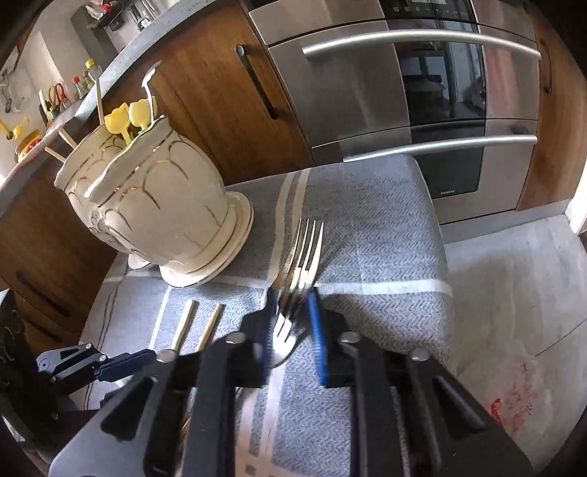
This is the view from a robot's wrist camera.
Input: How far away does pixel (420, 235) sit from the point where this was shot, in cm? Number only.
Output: 12.9
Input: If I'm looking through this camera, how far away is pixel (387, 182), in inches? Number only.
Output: 6.6
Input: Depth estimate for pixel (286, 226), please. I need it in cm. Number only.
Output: 17.7
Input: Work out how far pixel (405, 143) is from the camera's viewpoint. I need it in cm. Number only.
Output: 37.5
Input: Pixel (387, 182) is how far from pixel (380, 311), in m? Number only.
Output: 0.106
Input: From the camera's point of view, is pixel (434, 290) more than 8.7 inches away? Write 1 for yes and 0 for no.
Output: 0
